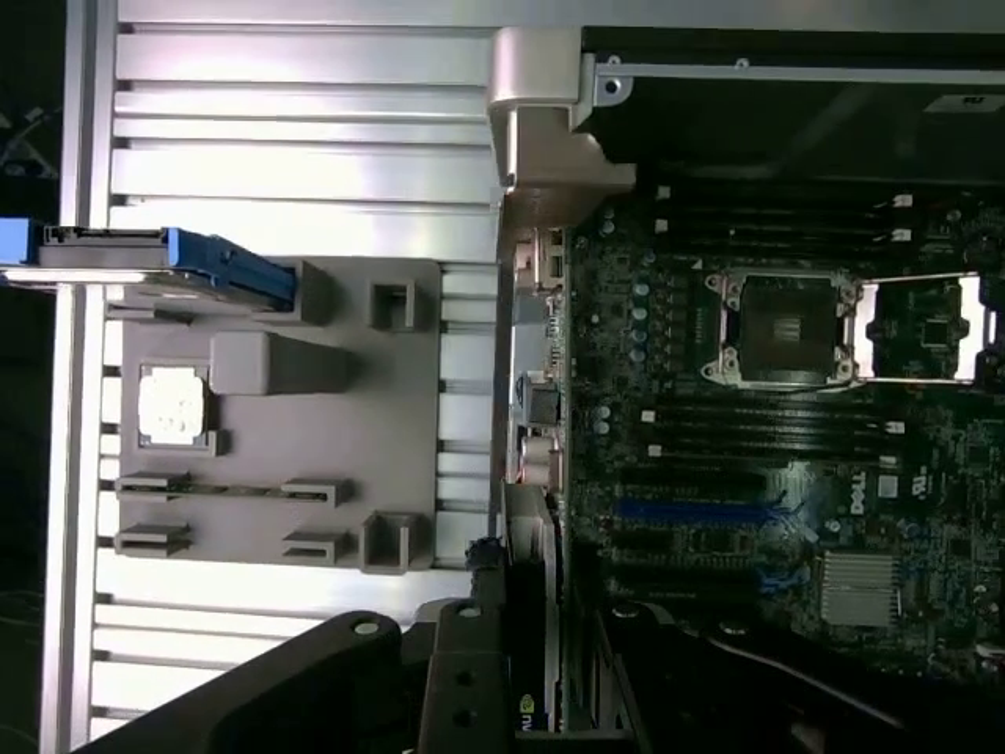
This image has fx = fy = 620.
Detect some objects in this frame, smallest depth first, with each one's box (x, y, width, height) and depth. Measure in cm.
1. green computer motherboard: [556, 181, 449, 504], 38.3 cm
2. silver CPU chip: [138, 366, 68, 82], 40.4 cm
3. gray plastic tray: [116, 258, 325, 315], 41.5 cm

